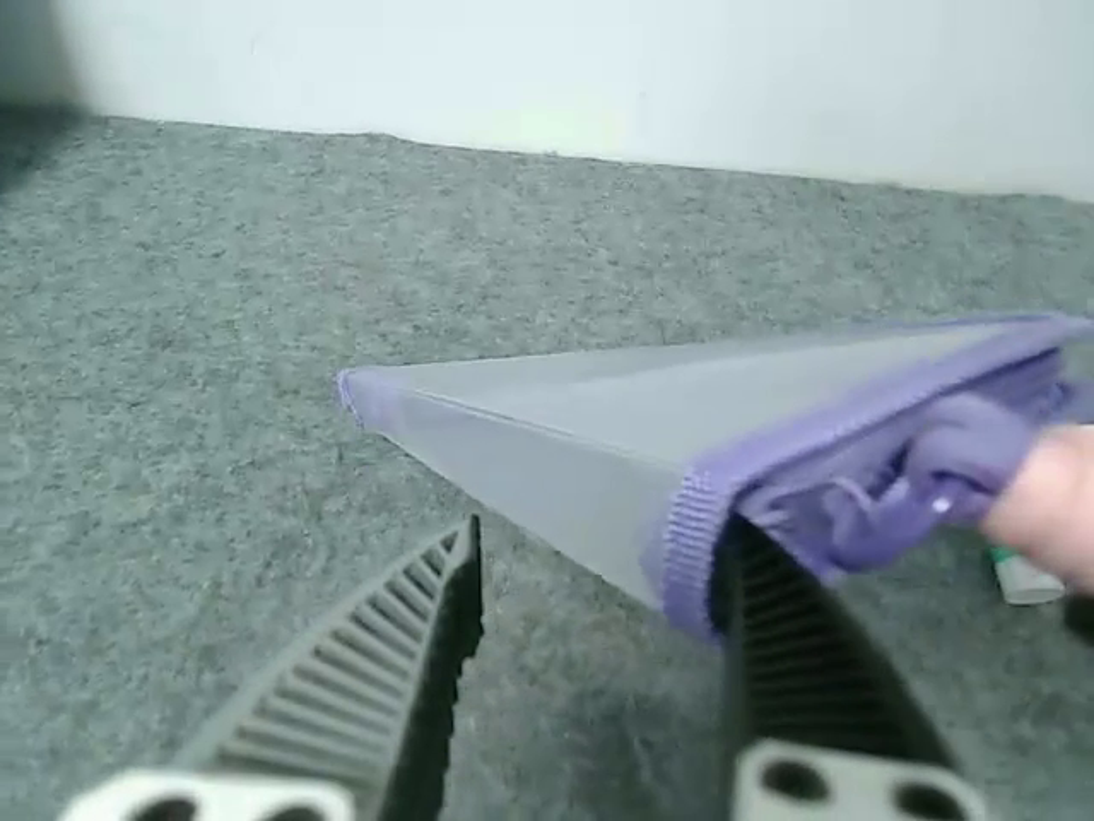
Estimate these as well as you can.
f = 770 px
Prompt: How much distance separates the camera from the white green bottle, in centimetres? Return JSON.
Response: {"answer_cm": 27.9}

